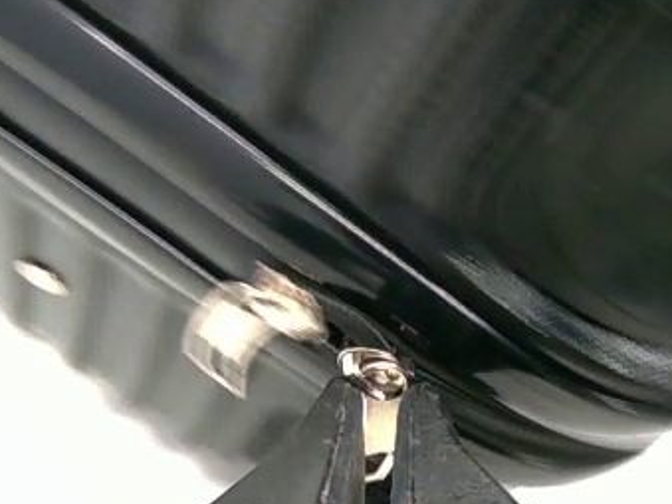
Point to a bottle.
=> bottle not visible
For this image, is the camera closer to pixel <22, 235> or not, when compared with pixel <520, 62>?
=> no
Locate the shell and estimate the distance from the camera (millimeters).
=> <177, 68>, 132 millimetres
